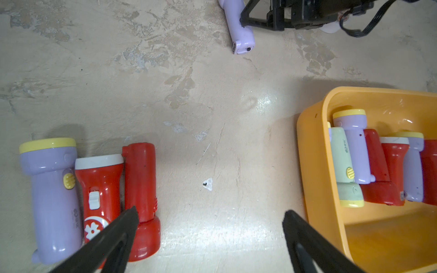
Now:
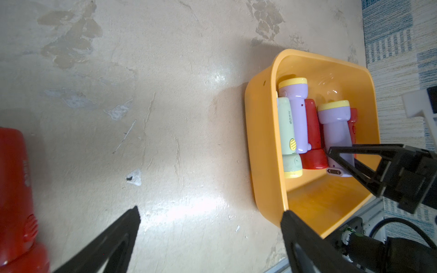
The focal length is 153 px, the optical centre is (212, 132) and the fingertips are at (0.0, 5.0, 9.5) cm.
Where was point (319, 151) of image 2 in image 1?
[387, 184]
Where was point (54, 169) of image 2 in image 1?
[164, 170]
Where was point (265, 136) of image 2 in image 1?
[318, 162]
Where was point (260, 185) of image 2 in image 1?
[314, 209]
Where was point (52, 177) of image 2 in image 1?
[163, 175]
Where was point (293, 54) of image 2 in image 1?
[345, 91]
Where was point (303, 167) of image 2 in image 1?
[365, 198]
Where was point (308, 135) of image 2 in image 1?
[371, 165]
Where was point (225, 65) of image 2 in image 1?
[278, 100]
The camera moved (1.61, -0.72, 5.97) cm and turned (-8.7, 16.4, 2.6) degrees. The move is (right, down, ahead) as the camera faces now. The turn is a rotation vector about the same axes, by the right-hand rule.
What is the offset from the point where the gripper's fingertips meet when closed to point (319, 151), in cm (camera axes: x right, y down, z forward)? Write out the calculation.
In image 1: (387, 184)
Lens distortion: small, but non-square pixels can throw off triangulation
Estimated depth ≈ 27.1 cm
Right of the camera ≈ 19.0 cm
Down from the camera ≈ 3.1 cm
Offset = (right, down, depth) - fingertips = (19.0, 3.1, 27.1) - (0.0, 5.0, 9.5) = (19.0, -1.9, 17.6) cm
Would closing now pinch that exact spot? no
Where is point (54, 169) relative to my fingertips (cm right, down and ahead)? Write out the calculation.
In image 1: (164, 170)
Lens distortion: small
Without the rotation = (164, 170) rotated by (8.7, -16.4, -2.6) degrees = (113, 153)
Parallax in x = 113 - 54 = 59 px
Pixels from centre = 113 - 212 = -99 px
Depth = (focal length · move right - pixels from centre · move ahead) / parallax = (153 · 1.61 - (-99) · 5.97) / 59 = (246.33 - (-591.03)) / 59 = 837.36 / 59 = 14.2 cm
Right of the camera ≈ -14.7 cm
Down from the camera ≈ 3.2 cm
Offset = (right, down, depth) - fingertips = (-14.7, 3.2, 14.2) - (0.0, 5.0, 9.5) = (-14.7, -1.8, 4.7) cm
Would closing now pinch that exact spot? no
